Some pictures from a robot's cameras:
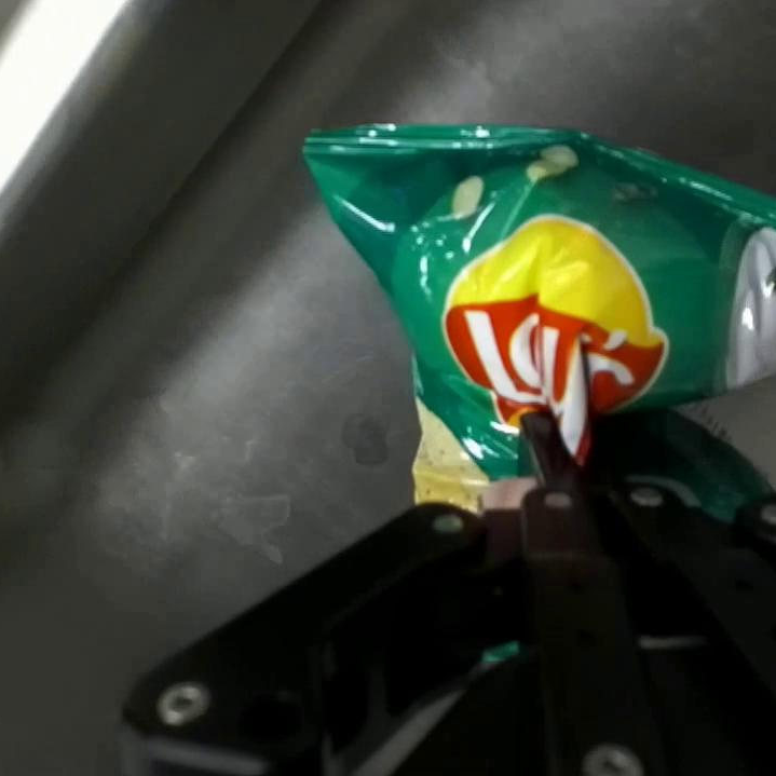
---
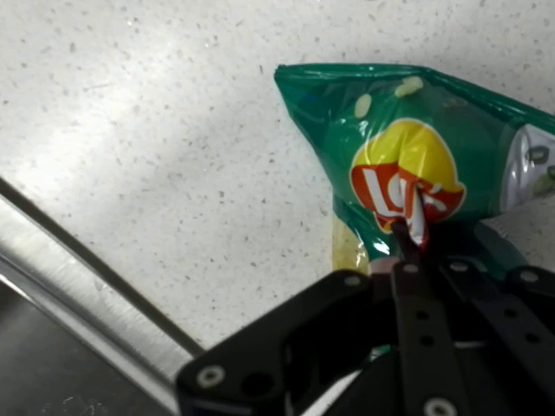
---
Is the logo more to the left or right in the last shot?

right

